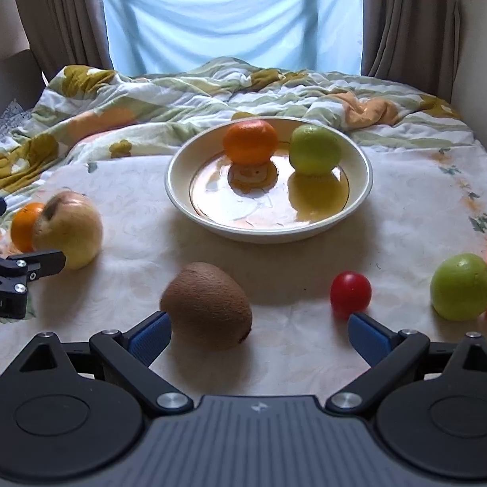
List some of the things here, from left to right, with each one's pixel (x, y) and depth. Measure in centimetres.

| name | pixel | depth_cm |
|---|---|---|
| orange tangerine | [23, 222] | 22.3 |
| pale yellow pomegranate | [70, 223] | 20.2 |
| light blue curtain | [145, 36] | 116.2 |
| white bowl | [200, 149] | 31.1 |
| brown kiwi fruit | [205, 307] | 16.9 |
| orange tangerine | [253, 141] | 28.3 |
| green apple | [314, 150] | 26.1 |
| red cherry tomato | [351, 291] | 18.5 |
| gray curtain | [414, 43] | 94.8 |

